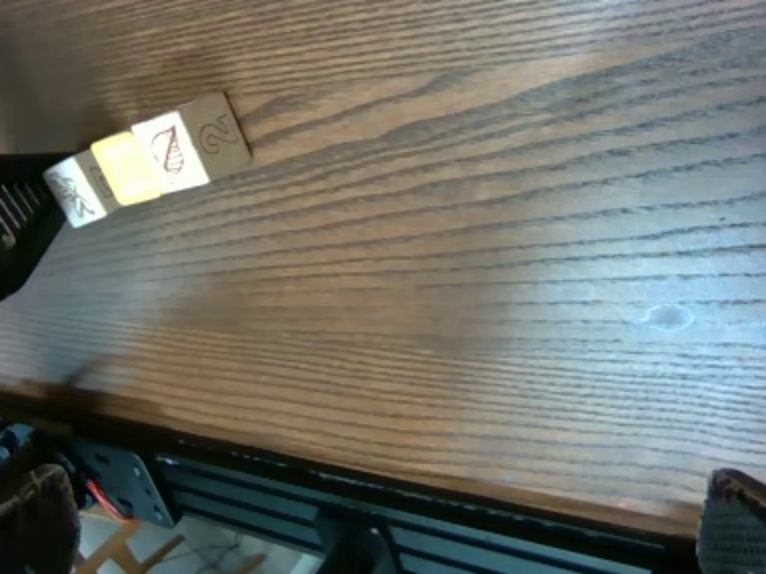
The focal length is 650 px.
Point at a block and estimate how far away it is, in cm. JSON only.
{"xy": [77, 177], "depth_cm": 29.5}
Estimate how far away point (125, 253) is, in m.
0.360
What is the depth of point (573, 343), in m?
0.250
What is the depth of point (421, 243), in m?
0.261
